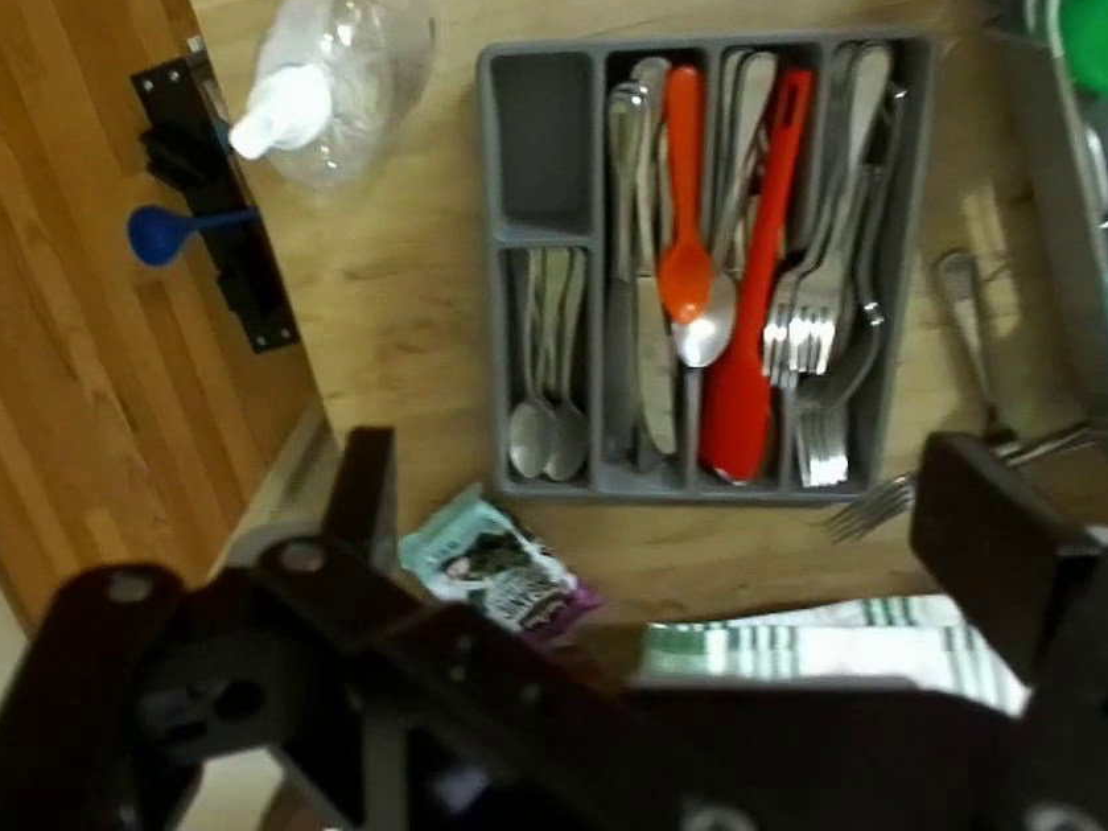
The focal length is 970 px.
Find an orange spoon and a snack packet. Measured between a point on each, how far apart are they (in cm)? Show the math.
Orange spoon: at (687, 276), depth ≈ 60.5 cm
Snack packet: at (499, 567), depth ≈ 70.9 cm
Difference across the image ≈ 23.4 cm
Depth difference = 70.9 − 60.5 = 10.4 cm
Distance = √(difference across the image² + depth difference²) = √(23.4² + 10.4²) = 25.6 cm
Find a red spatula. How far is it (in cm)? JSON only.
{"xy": [740, 408], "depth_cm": 63.0}
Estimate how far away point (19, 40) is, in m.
1.54
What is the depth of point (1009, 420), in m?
0.66
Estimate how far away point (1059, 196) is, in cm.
53.1
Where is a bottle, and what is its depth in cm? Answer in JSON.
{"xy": [375, 66], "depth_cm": 45.8}
